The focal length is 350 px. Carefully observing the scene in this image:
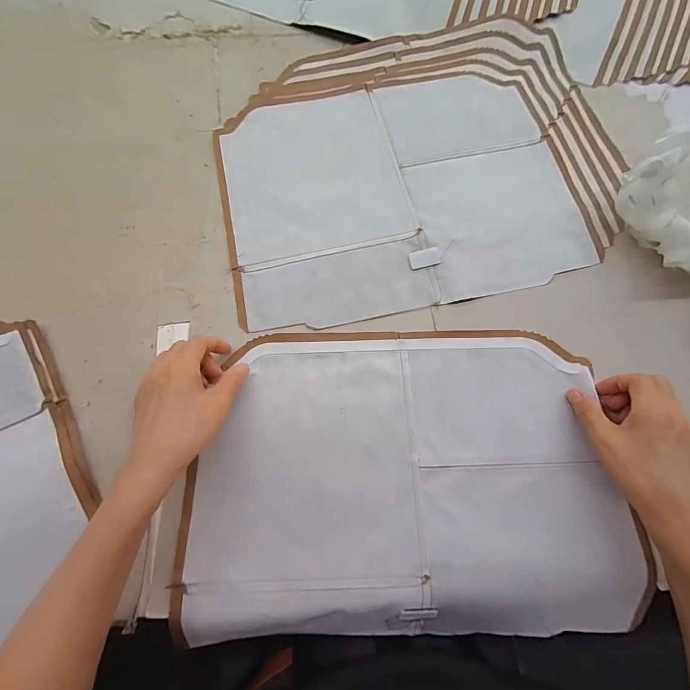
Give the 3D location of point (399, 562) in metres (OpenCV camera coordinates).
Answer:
(0.048, 0.192, 0.303)

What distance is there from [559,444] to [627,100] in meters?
0.50

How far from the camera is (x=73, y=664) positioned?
0.20 metres

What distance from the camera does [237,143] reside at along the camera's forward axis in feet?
1.46

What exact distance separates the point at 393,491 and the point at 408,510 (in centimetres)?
2.1

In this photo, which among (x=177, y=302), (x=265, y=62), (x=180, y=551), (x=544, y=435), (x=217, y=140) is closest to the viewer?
(x=180, y=551)

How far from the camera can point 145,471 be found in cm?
24.2

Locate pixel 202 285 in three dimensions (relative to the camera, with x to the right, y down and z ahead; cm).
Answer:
(-16.1, -6.6, 39.0)

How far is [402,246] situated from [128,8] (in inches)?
22.03

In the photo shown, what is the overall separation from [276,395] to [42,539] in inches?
9.43

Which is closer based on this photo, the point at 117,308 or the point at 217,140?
the point at 117,308

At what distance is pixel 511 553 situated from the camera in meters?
0.31

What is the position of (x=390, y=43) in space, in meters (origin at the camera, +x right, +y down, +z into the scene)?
(0.063, -0.425, 0.506)

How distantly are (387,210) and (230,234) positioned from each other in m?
0.18

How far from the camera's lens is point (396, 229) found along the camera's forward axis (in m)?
0.40

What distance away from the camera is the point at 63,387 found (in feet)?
1.14

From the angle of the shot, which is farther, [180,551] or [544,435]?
[544,435]

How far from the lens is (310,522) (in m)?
0.31

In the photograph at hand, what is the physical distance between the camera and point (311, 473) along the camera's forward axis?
0.32 metres

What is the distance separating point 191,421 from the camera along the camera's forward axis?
0.867ft

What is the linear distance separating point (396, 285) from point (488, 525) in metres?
0.25

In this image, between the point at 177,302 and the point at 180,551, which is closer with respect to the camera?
the point at 180,551

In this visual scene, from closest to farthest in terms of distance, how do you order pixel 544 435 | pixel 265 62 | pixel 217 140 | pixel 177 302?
pixel 544 435
pixel 177 302
pixel 217 140
pixel 265 62
